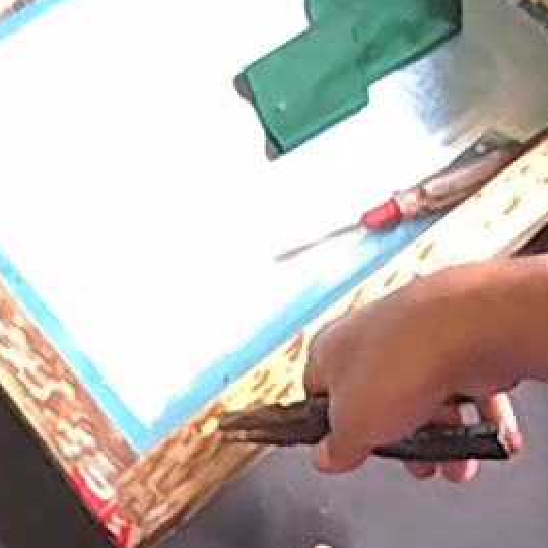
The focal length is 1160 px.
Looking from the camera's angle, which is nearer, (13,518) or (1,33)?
(13,518)

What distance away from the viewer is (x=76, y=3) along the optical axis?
2.523 feet

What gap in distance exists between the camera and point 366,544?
2.086 feet

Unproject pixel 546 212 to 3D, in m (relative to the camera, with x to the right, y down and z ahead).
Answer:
(0.157, -0.036, 0.674)

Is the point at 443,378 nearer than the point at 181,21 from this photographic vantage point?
Yes

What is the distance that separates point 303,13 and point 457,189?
6.53 inches

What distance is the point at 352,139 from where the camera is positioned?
2.367ft

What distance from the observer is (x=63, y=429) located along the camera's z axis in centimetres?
61.8

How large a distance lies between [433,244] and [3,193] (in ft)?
0.866

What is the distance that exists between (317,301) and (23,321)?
0.558ft

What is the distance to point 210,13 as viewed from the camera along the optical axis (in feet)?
2.502

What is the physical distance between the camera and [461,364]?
482 millimetres

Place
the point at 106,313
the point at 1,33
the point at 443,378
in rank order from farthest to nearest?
the point at 1,33, the point at 106,313, the point at 443,378

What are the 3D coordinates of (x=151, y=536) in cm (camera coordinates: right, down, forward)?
(-6.3, 13.3, 60.5)

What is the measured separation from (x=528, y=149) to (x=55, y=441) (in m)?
0.320

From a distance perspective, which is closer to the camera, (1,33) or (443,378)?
(443,378)

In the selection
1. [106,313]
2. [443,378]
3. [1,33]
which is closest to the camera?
[443,378]

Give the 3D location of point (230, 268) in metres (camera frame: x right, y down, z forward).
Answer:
(-0.026, -0.003, 0.695)

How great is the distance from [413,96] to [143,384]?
0.824ft

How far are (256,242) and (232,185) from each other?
44mm

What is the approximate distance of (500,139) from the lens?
729 mm

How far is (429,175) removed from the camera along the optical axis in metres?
0.707

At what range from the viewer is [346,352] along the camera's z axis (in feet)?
1.676
